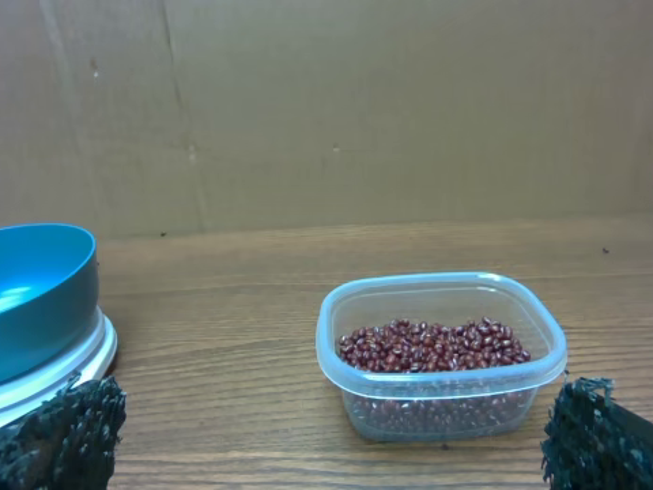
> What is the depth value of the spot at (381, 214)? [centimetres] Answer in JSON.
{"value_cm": 62.5}
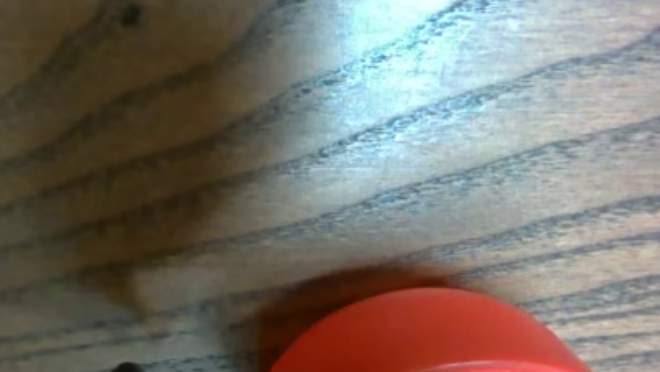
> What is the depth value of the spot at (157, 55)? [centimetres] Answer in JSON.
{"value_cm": 9.1}
